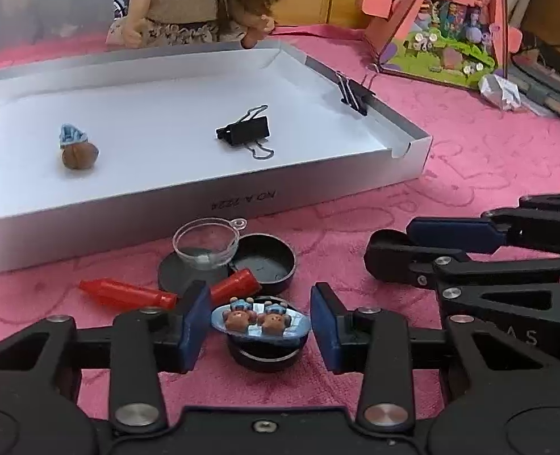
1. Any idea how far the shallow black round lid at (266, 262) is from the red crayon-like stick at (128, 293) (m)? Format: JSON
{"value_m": 0.07}
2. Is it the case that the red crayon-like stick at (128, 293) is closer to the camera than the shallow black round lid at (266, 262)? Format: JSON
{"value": true}
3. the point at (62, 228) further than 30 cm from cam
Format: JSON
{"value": false}
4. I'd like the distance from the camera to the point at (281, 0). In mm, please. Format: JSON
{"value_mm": 550}
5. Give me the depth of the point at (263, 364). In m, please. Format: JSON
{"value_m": 0.16}
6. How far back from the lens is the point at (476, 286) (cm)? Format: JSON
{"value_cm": 15}
